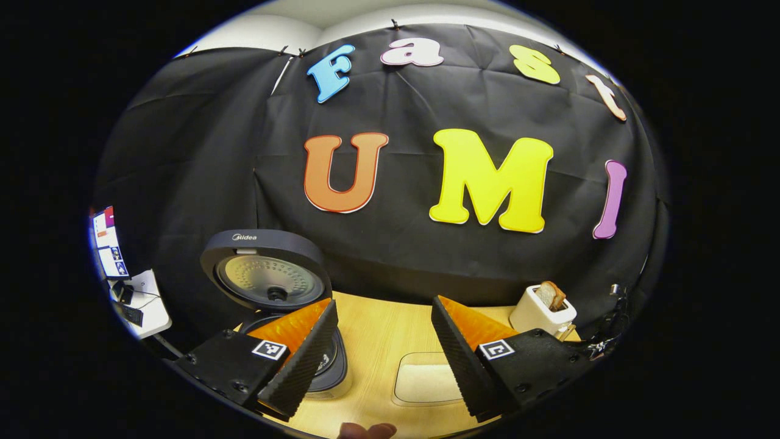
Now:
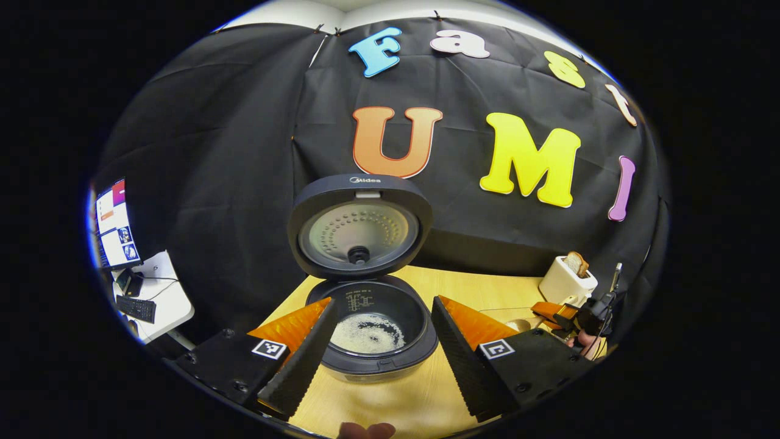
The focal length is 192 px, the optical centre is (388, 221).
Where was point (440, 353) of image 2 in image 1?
[375, 390]
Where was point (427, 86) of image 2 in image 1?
[375, 107]
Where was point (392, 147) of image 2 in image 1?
[339, 179]
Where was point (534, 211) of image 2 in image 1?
[496, 240]
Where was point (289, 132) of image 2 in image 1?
[251, 163]
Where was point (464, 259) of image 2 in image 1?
[420, 292]
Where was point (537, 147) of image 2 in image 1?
[496, 165]
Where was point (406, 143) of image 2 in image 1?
[352, 174]
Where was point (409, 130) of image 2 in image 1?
[355, 160]
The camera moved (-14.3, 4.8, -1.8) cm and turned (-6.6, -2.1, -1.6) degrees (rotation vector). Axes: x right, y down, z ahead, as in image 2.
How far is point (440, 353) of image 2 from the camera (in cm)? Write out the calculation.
Same point in image 1: (375, 390)
Lens distortion: too large to triangulate
Estimated depth ≈ 31.8 cm
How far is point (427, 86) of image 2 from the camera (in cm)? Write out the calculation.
Same point in image 1: (375, 107)
Lens distortion: too large to triangulate
Estimated depth ≈ 47.8 cm
